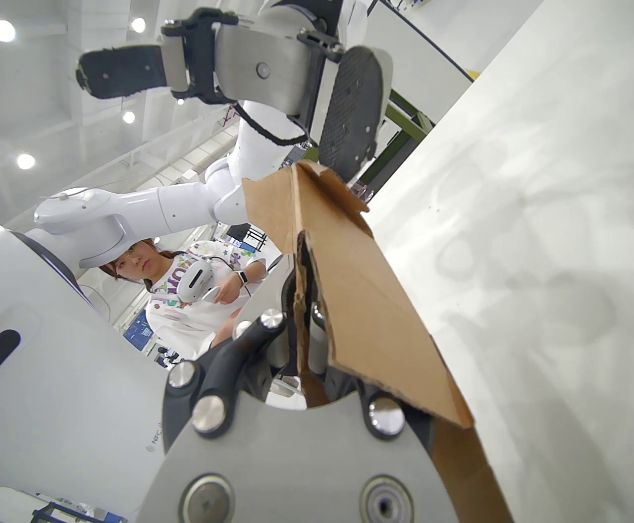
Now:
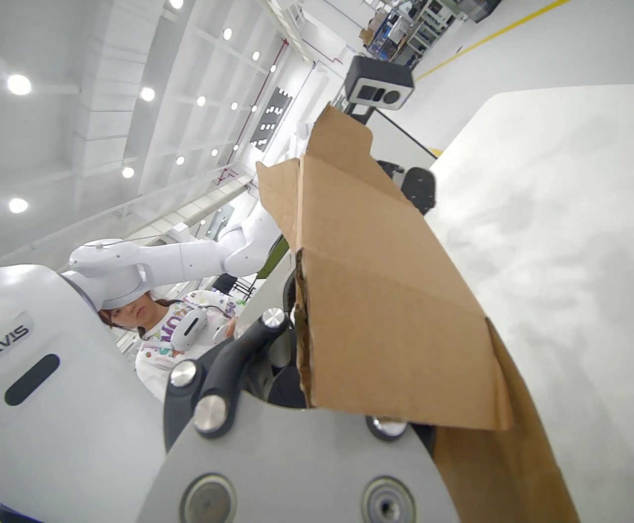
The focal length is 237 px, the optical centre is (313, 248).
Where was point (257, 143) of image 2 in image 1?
hidden
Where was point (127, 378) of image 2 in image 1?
[110, 344]
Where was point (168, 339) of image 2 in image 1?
[174, 291]
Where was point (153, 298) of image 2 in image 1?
[158, 250]
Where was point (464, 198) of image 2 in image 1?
[535, 113]
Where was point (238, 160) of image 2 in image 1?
hidden
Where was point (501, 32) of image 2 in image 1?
out of view
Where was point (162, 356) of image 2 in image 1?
[170, 308]
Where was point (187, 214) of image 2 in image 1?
[195, 160]
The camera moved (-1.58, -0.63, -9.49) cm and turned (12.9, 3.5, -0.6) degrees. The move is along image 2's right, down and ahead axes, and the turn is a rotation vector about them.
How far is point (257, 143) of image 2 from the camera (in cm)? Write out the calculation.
Match in image 1: hidden, so can't triangulate
Depth ≈ 612.8 cm
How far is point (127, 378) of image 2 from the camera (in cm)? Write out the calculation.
Match in image 1: (110, 344)
Lens distortion: too large to triangulate
Depth ≈ 36.8 cm
